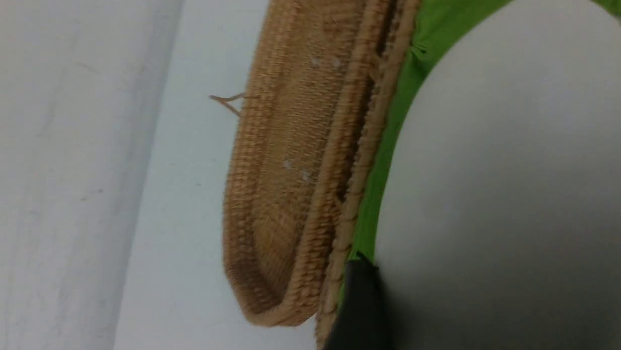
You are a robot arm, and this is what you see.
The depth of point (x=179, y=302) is 52.6 centimeters.
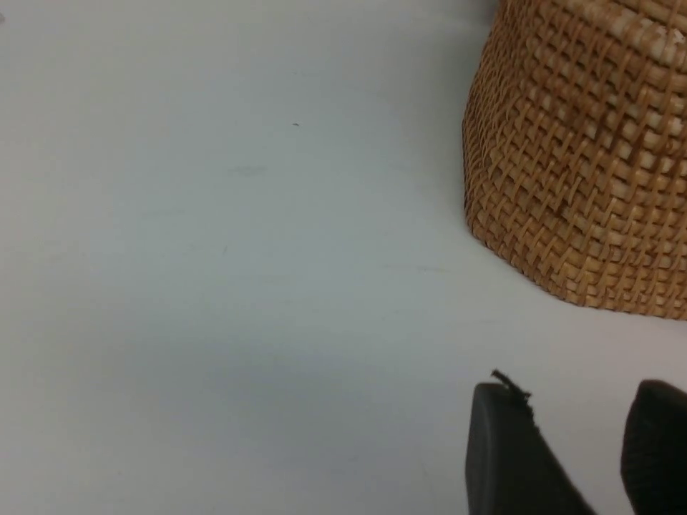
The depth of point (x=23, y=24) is 39.5 centimeters.
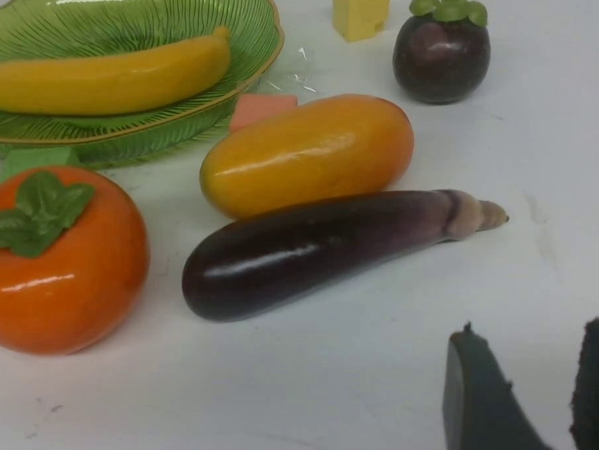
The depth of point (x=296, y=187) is 28.5 centimeters.
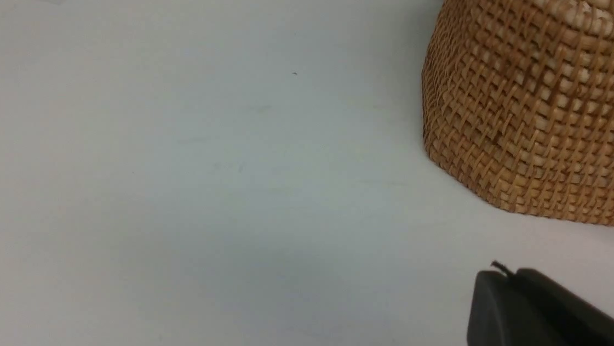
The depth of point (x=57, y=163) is 27.2 centimeters.
